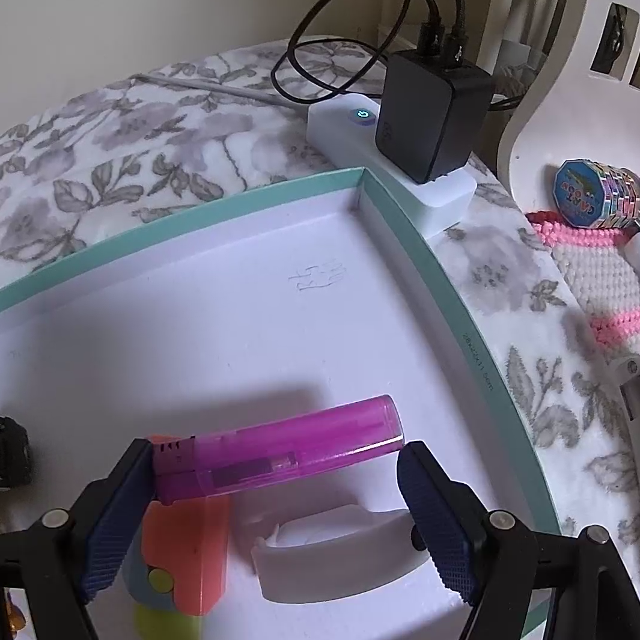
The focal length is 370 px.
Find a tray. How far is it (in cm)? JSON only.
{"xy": [302, 295], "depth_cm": 18.1}
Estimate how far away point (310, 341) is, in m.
0.171
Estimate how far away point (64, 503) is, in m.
0.144
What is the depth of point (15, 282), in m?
0.162
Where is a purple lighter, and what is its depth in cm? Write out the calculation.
Pixel: (215, 464)
Endpoints: (271, 423), (283, 481)
Size in the image = √((283 − 271)² + (481 − 423)²) = 59 px
Real size ≈ 1.9 cm
Distance from the camera = focal length × real size ÷ size in the image = 370 × 1.9 ÷ 59 = 11.9 cm
